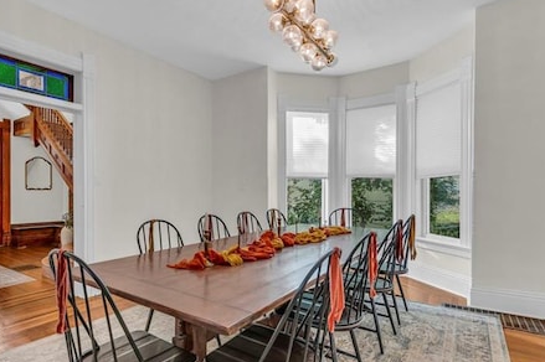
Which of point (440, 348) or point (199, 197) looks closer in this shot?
point (440, 348)

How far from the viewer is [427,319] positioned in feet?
10.6

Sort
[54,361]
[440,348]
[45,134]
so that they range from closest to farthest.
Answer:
[54,361]
[440,348]
[45,134]

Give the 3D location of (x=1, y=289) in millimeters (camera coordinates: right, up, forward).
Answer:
(-3128, -1254, 3590)

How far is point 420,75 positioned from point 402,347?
11.2 feet

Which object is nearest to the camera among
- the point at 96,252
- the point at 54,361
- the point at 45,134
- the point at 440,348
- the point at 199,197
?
the point at 54,361

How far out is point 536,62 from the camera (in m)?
3.50

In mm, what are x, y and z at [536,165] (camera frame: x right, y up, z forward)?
(2281, 125, 3459)

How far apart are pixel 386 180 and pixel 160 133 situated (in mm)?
3148

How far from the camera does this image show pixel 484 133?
3.66m

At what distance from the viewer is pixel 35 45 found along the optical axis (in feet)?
9.75

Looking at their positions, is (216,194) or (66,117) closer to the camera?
(216,194)

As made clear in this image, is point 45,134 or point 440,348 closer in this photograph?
point 440,348

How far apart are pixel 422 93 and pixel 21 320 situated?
503cm

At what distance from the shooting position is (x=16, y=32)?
2.84 m

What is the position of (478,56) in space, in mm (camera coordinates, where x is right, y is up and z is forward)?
(1937, 1191, 3746)

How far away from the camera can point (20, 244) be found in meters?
6.54

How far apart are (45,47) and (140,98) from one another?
1.19m

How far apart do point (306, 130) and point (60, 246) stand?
17.9 ft

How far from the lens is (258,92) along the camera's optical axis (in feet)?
16.0

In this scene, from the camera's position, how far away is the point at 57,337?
2441 mm

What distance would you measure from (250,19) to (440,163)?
2.76 m

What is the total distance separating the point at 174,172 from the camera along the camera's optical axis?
4568mm
